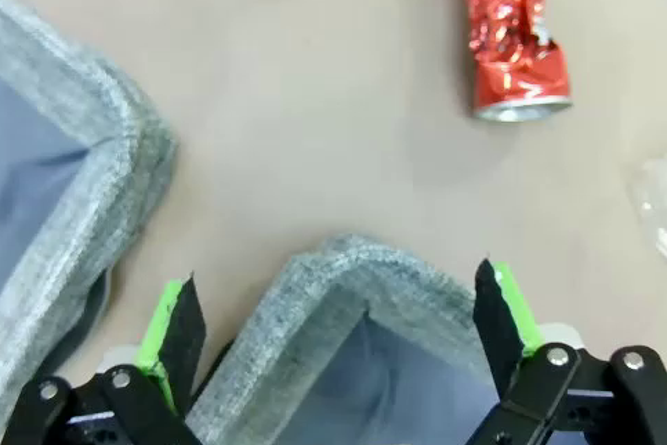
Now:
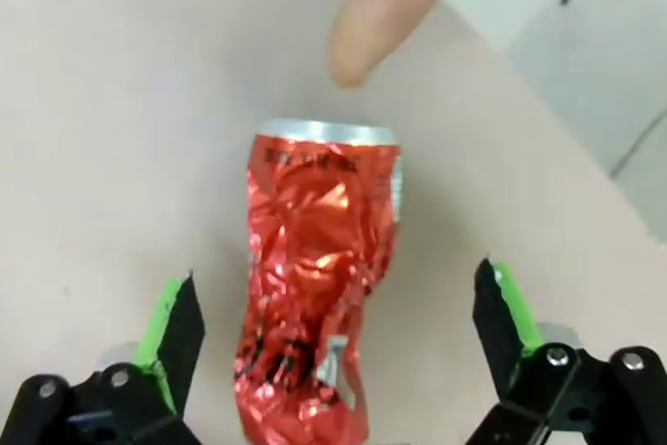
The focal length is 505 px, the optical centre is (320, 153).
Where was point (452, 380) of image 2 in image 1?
[598, 108]
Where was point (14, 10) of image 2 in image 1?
out of view
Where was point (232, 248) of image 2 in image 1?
[435, 2]
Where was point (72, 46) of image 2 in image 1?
out of view
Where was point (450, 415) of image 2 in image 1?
[605, 139]
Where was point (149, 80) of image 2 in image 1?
out of view
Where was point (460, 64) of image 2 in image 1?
out of view
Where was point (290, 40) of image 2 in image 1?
out of view
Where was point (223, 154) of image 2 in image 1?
out of view
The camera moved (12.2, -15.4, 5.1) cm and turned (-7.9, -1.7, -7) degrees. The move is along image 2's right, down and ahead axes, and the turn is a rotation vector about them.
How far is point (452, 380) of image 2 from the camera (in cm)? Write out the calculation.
Match in image 1: (598, 108)
Lens distortion: too large to triangulate
Depth by eye ≈ 22.0 cm
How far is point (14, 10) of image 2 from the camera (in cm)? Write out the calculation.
Match in image 1: out of view, so can't triangulate
Depth by eye ≈ 19.4 cm
